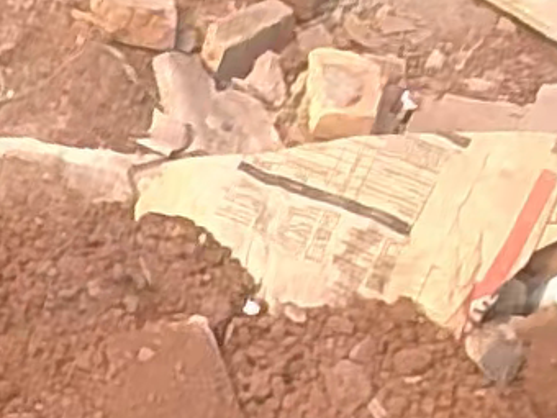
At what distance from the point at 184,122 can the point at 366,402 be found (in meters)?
0.439

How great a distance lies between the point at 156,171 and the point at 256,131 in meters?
0.141

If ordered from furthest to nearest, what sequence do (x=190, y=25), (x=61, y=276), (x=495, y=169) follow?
(x=190, y=25), (x=495, y=169), (x=61, y=276)

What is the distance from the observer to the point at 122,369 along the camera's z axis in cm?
100.8

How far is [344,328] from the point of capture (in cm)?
112.5

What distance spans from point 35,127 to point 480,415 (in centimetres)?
63.9

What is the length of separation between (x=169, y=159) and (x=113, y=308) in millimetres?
245

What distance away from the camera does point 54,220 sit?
1178 millimetres

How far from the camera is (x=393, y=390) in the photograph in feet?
3.575

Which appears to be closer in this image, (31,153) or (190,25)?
(31,153)

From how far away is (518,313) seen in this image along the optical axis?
47.03 inches

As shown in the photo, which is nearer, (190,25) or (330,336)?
(330,336)

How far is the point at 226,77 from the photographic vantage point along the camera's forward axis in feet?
4.595

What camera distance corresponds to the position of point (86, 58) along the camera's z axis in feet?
4.421

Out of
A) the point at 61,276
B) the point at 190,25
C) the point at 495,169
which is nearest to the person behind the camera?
the point at 61,276

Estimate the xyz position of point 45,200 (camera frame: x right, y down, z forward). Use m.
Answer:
(-0.278, -0.010, 1.197)

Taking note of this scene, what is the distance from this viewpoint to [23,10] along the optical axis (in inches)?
56.87

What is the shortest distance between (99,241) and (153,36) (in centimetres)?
33.2

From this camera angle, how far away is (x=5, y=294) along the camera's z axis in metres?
1.085

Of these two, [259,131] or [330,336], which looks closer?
[330,336]

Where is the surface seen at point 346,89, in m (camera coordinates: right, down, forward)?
(0.084, -0.148, 1.247)

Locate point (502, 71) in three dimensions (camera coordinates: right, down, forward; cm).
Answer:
(31.1, -19.2, 141.7)

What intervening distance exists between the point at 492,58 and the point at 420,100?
196 mm
